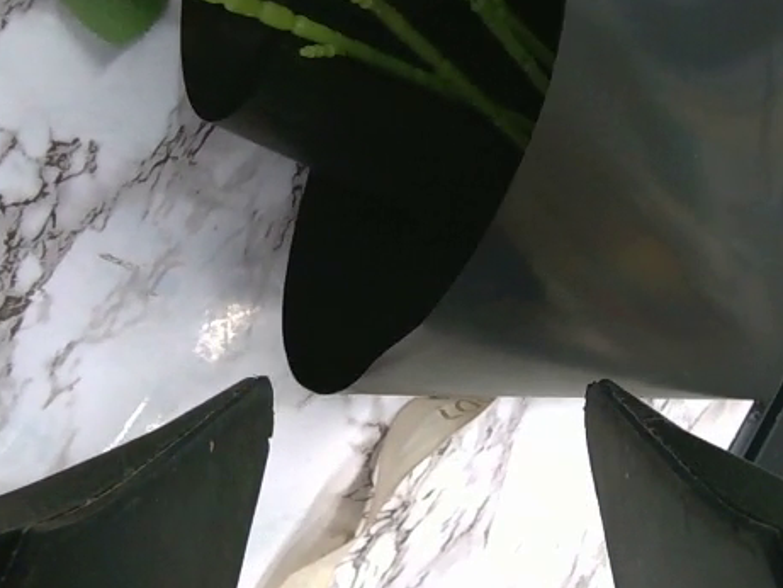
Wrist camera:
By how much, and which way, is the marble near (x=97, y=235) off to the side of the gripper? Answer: Roughly 90 mm to the left for the marble near (x=97, y=235).
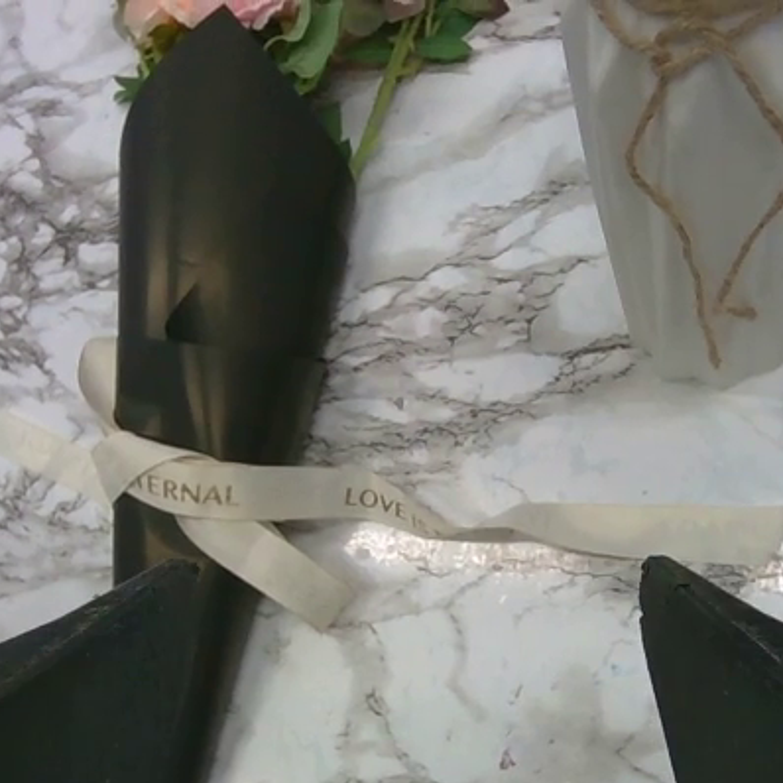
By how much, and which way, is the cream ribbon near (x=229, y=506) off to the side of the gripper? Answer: Roughly 93 mm to the left for the cream ribbon near (x=229, y=506).
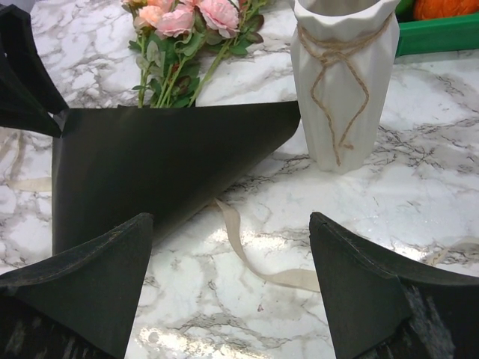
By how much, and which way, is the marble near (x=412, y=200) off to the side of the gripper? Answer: Roughly 209 mm to the right for the marble near (x=412, y=200).
